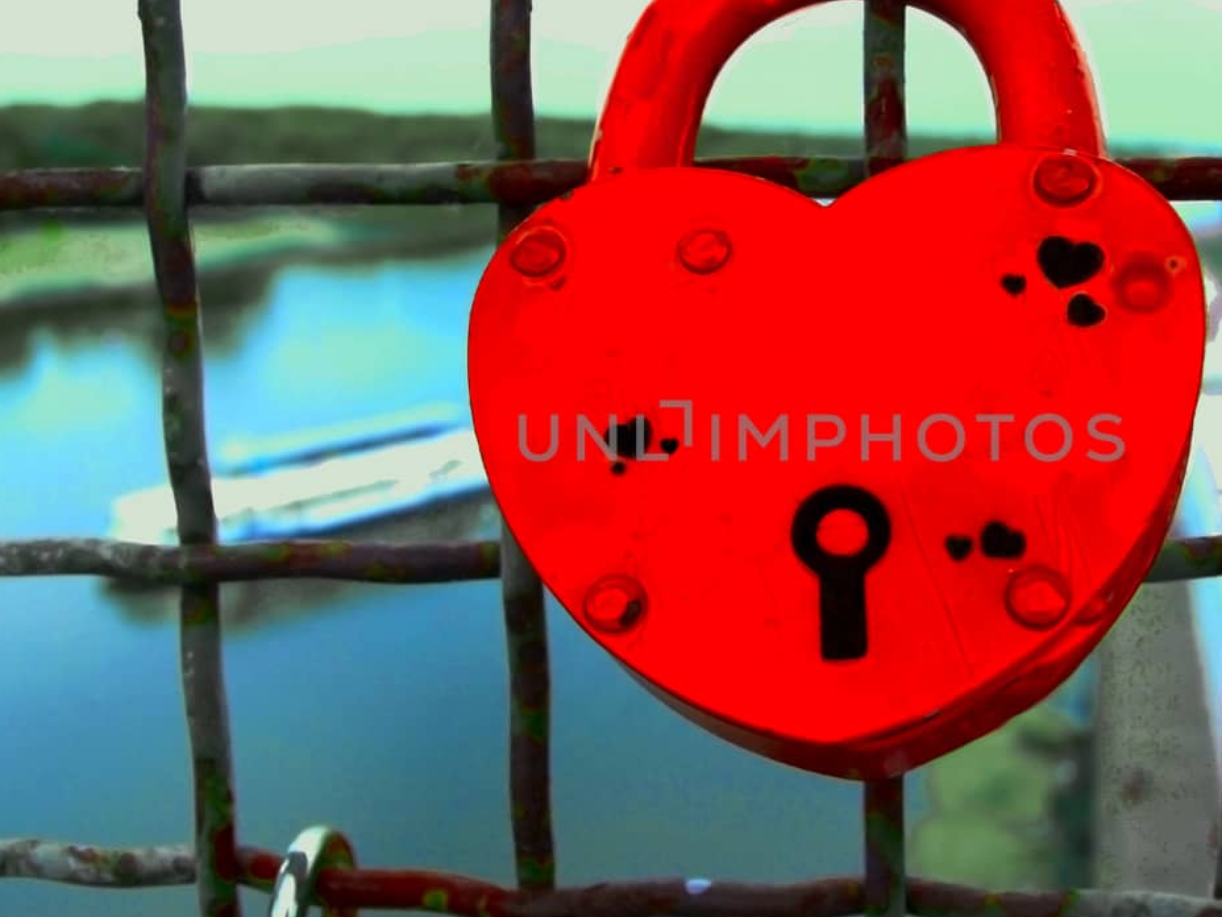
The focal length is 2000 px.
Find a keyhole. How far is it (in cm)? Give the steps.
Position in the image: (840, 563)
Edges: (840, 486), (843, 659)
Span in pixels = sqrt((843 - 840)**2 + (659 - 486)**2) = 173 px
Real span ~ 1.9 cm
Depth = focal length * real span / span in pixels = 2000 * 1.9 / 173 = 22.0 cm
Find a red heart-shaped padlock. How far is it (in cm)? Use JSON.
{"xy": [847, 378], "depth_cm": 22.1}
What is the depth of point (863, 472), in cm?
21.9
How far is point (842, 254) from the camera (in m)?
0.223
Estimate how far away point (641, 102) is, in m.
0.247
